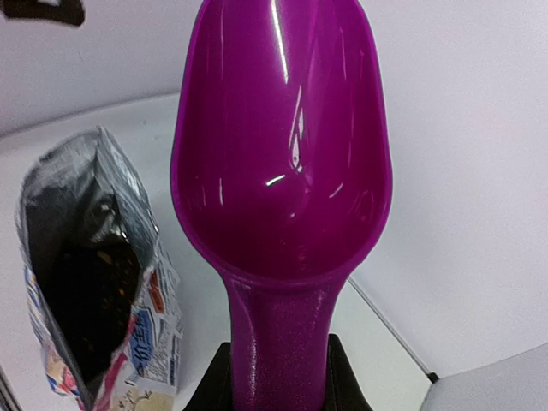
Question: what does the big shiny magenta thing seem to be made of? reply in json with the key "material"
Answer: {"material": "plastic"}

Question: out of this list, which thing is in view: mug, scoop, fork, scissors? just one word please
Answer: scoop

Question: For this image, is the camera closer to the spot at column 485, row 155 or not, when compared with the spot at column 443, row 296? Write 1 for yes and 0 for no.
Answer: 1

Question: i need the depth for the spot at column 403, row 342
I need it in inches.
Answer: roughly 25.8 in

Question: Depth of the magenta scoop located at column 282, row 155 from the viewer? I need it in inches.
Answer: roughly 3.8 in

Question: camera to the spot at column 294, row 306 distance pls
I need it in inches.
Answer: roughly 2.3 in

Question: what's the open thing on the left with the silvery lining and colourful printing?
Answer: an open bag

